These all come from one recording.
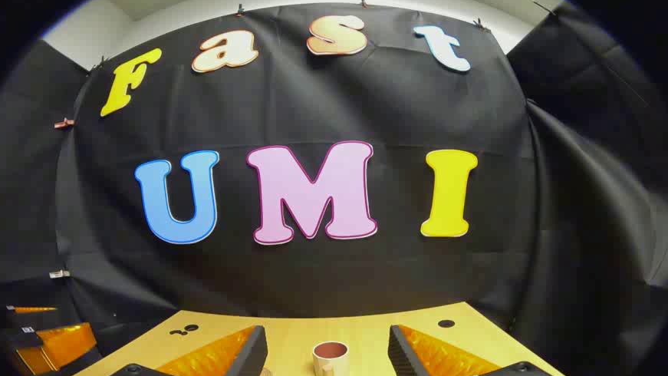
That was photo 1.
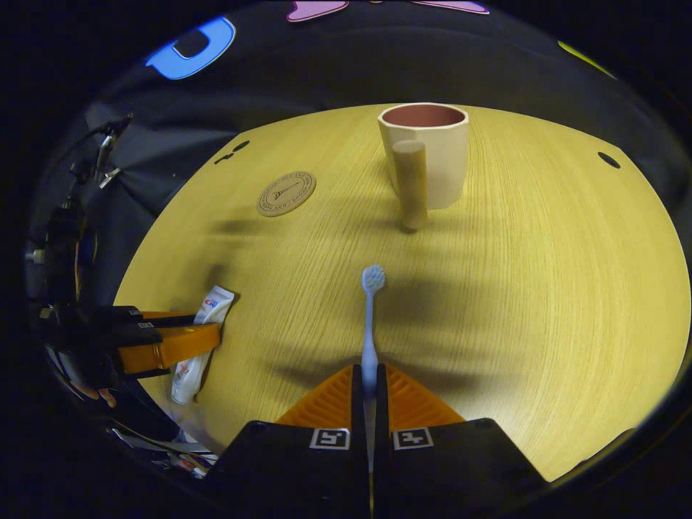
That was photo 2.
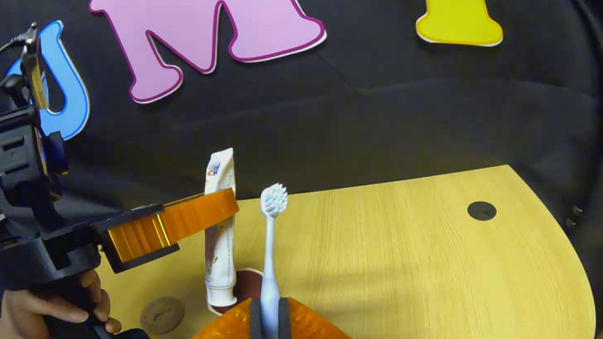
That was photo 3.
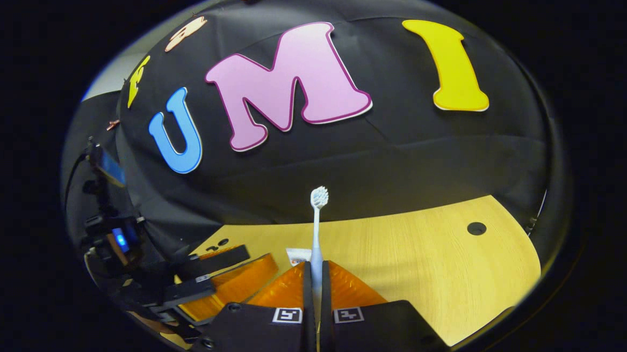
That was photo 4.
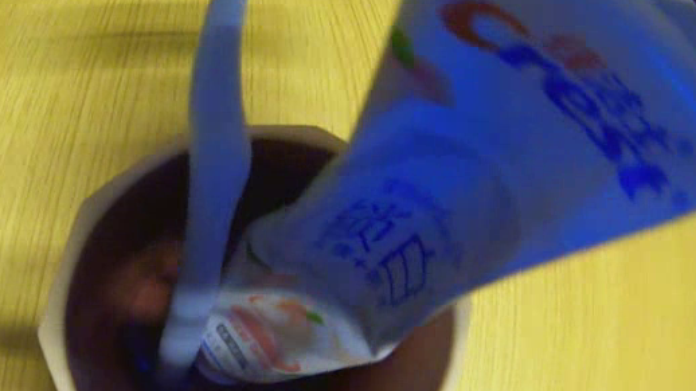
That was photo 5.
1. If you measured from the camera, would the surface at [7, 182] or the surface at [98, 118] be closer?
surface at [7, 182]
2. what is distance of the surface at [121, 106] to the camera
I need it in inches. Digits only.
6.9
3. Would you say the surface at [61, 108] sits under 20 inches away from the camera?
yes
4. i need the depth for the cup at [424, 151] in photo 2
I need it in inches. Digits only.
4.9
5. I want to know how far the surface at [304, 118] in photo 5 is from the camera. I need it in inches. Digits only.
7.8
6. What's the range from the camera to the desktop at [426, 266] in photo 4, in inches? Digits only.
9.5
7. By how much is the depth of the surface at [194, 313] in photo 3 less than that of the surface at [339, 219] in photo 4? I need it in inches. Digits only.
7.6
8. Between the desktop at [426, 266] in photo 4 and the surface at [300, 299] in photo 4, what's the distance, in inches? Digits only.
12.3
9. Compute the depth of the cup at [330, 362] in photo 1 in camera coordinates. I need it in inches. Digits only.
14.2
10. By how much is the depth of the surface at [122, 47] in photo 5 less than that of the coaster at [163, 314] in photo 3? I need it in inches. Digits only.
5.6
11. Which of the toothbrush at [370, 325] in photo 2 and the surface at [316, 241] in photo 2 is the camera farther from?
surface at [316, 241] in photo 2
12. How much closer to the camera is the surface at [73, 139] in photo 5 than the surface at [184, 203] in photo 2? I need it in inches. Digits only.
10.8
